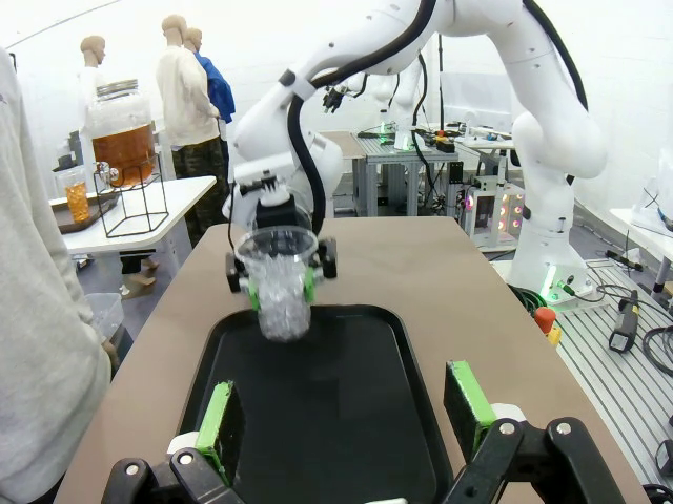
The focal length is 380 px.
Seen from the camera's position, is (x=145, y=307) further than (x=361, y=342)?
Yes

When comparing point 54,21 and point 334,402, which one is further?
point 54,21

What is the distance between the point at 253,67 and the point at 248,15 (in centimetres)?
54.8

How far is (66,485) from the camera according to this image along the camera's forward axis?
0.901ft

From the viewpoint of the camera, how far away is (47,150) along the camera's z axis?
11.315 ft

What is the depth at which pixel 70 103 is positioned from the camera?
3.262 metres

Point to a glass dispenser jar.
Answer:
(123, 141)

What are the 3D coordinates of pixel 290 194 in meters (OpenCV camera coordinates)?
(-0.060, -0.082, 0.484)

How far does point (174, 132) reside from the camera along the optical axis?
1.973m

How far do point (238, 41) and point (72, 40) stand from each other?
6.562 ft

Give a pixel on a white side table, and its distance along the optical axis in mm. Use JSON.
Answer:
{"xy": [185, 200], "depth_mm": 1067}

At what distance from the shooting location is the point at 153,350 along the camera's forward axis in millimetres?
486

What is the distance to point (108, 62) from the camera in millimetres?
3121

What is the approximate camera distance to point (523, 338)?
484 mm

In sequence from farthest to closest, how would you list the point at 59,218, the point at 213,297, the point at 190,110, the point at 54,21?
the point at 54,21, the point at 190,110, the point at 59,218, the point at 213,297

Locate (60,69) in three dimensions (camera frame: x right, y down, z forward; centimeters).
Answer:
(-310.6, -211.8, 307.4)

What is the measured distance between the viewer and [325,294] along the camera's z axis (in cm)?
60.5

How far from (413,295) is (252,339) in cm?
25.7

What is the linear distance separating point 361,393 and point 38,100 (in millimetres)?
4895
